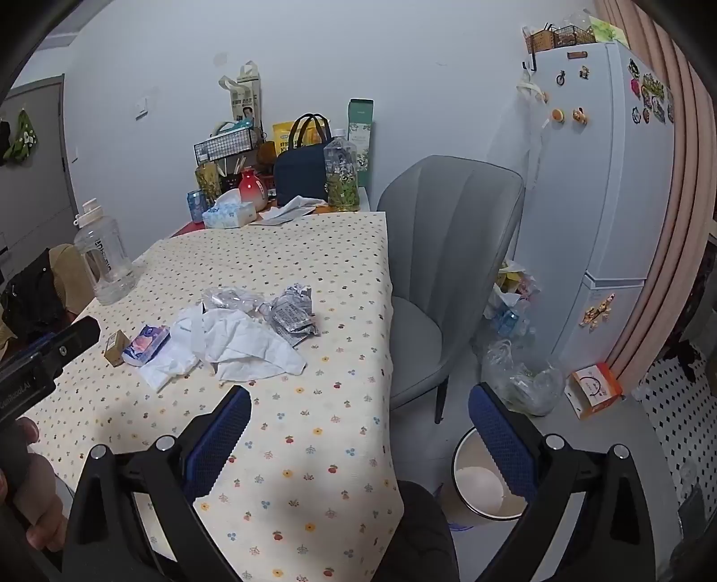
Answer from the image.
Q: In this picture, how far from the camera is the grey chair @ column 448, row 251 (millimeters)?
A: 706
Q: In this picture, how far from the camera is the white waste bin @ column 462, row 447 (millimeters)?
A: 518
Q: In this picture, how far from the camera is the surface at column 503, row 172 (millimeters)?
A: 534
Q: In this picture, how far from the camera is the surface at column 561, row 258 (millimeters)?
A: 844
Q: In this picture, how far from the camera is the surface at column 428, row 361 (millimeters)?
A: 666
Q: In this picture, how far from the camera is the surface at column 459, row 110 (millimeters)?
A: 853
